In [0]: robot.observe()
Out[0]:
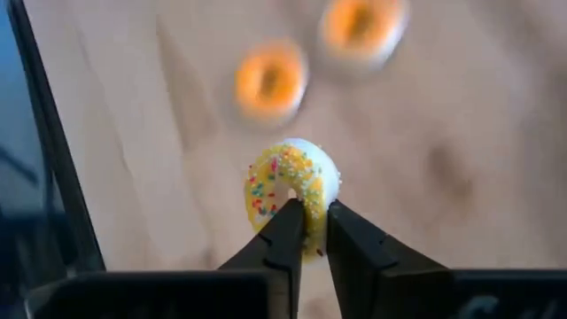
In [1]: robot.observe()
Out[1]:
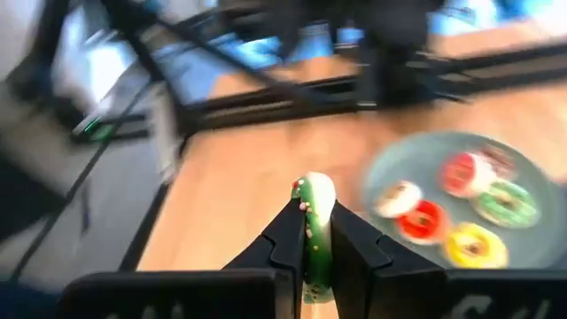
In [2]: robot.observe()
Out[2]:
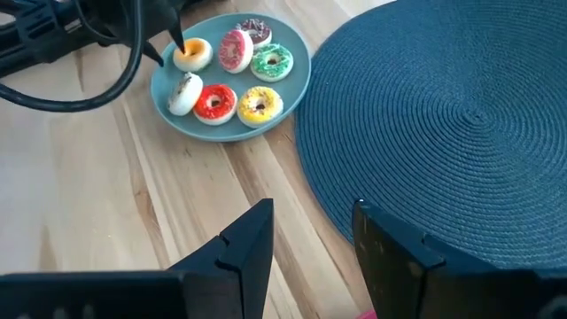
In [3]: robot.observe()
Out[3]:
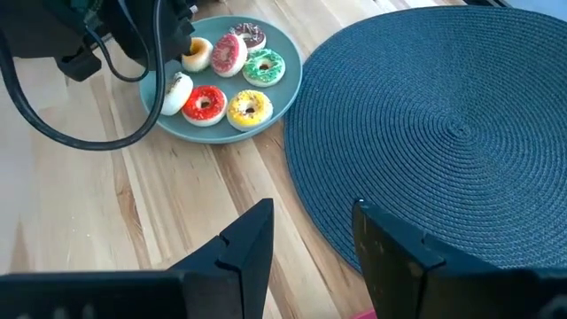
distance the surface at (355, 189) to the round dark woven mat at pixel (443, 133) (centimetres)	11.9
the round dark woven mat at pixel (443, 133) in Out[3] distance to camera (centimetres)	30.7
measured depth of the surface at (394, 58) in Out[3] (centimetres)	35.5
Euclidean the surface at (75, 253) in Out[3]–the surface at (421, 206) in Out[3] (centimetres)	32.5
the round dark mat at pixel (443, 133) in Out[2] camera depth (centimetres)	29.3
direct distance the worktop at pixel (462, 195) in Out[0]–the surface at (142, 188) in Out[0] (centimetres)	22.3
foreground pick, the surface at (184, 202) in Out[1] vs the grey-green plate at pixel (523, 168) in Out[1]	grey-green plate at pixel (523, 168) in Out[1]
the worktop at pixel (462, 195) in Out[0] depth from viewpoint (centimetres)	16.1
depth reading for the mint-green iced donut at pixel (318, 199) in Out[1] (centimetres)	9.3
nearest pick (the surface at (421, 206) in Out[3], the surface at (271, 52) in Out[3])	surface at (421, 206) in Out[3]
